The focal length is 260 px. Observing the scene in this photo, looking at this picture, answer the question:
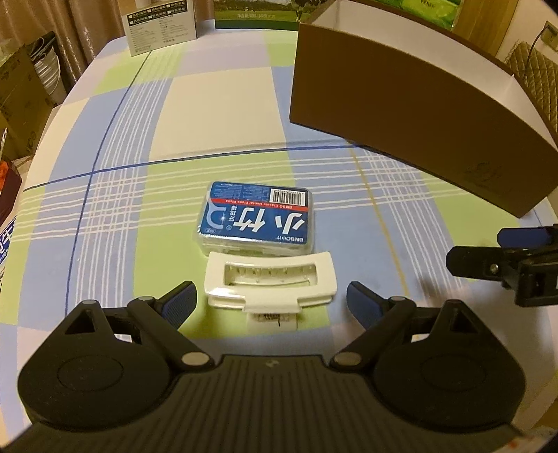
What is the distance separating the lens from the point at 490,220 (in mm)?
225

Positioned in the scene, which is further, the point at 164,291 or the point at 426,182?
the point at 426,182

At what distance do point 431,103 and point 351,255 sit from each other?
0.16m

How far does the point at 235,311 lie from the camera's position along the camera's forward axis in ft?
0.58

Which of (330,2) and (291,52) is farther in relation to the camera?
(291,52)

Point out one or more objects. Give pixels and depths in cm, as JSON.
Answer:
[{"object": "tablecloth", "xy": [216, 115], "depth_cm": 27.7}]

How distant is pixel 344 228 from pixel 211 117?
7.52 inches

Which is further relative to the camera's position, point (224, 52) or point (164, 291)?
point (224, 52)

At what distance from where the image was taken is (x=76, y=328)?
66 mm

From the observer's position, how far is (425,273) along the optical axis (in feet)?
0.64

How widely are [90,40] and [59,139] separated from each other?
1.23 meters

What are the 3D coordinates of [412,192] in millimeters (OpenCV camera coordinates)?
(143, -30, 238)

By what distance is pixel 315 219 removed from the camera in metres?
0.22

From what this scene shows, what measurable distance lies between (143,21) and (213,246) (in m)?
0.43

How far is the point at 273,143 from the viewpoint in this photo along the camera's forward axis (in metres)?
0.26

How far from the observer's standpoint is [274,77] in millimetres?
321

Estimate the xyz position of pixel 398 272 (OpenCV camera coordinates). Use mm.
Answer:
(104, 42, 195)

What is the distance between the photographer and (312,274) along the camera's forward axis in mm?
167
